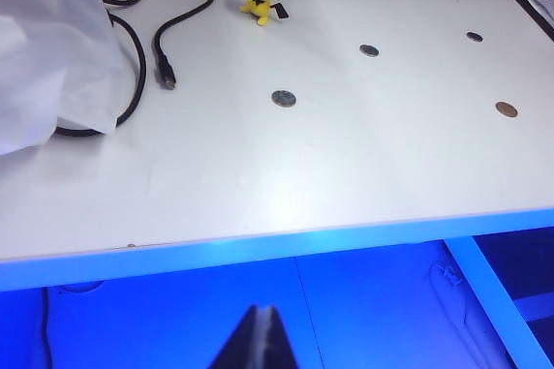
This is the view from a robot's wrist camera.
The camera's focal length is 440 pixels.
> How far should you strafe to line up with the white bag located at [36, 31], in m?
Left: 0.162m
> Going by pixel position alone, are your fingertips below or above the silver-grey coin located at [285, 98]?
Below
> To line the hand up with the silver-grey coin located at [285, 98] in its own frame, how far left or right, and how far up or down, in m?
Left: 0.009m; down: 0.056m
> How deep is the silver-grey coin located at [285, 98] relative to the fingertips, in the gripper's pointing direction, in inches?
Around 9.5in
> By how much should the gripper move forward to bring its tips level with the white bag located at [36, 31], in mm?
Around 210mm
